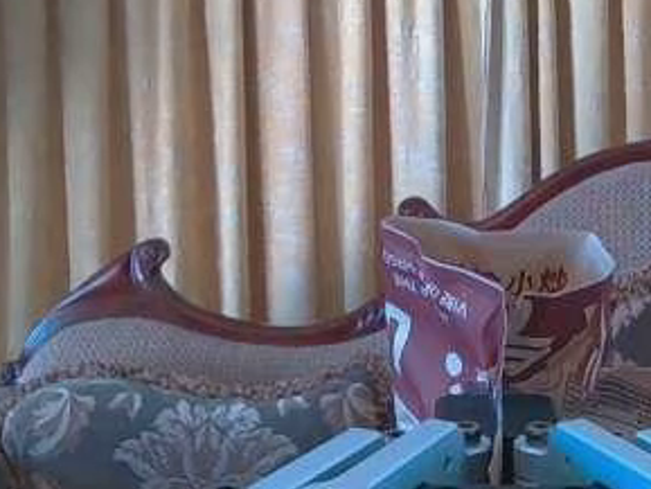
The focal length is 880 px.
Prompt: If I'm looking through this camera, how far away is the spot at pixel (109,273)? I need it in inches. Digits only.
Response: 76.6

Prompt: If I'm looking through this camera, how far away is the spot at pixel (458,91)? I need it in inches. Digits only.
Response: 89.2

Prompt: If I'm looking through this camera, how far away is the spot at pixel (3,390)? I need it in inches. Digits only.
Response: 75.6

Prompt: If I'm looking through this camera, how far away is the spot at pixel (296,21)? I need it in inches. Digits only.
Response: 91.8

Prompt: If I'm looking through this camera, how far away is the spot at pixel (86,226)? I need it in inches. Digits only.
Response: 99.0

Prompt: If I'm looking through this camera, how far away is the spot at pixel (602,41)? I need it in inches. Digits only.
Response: 87.6

